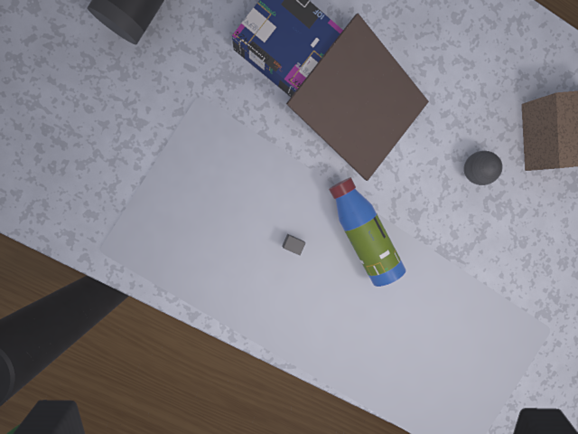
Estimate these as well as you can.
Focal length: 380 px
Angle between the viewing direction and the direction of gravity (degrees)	7
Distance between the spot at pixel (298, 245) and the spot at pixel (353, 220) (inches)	3
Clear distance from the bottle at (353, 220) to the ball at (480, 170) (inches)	5
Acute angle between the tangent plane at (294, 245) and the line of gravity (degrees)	89
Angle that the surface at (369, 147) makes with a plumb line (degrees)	71
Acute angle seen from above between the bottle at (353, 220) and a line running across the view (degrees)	61
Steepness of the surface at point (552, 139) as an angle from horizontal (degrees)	90
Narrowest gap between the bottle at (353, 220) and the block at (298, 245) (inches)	2
